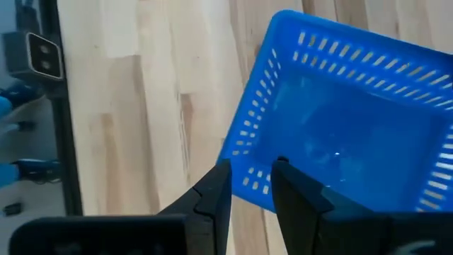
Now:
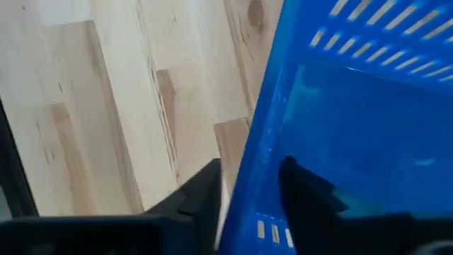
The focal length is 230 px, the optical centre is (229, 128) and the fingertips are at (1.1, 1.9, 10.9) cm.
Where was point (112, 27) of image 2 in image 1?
[152, 60]
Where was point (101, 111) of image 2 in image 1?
[137, 120]
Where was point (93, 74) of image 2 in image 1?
[134, 93]
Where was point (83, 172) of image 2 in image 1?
[117, 167]
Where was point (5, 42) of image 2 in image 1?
[80, 68]
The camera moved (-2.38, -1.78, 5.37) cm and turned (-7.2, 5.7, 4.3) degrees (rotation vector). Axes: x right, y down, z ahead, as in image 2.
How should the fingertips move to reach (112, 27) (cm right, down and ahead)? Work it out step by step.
In image 1: (152, 60)
Lens distortion: small
Corrected for the turn = (152, 60) rotated by (7.2, -5.7, -4.3) degrees = (115, 31)
Parallax in y = 31 - 27 = 4 px, too small to triangulate
Estimated depth ≈ 21.2 cm
Right of the camera ≈ -11.0 cm
Down from the camera ≈ -9.4 cm
Offset = (right, down, depth) - fingertips = (-11.0, -9.4, 21.2) - (1.1, 1.9, 10.9) = (-12.1, -11.3, 10.3) cm
Between the fingers? no
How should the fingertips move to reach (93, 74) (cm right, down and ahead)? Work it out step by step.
In image 1: (134, 93)
Lens distortion: small
Corrected for the turn = (134, 93) rotated by (7.2, -5.7, -4.3) degrees = (99, 69)
Parallax in x = 99 - 93 = 6 px, too small to triangulate
Estimated depth ≈ 21.4 cm
Right of the camera ≈ -12.9 cm
Down from the camera ≈ -5.1 cm
Offset = (right, down, depth) - fingertips = (-12.9, -5.1, 21.4) - (1.1, 1.9, 10.9) = (-14.0, -7.0, 10.5) cm
Between the fingers? no
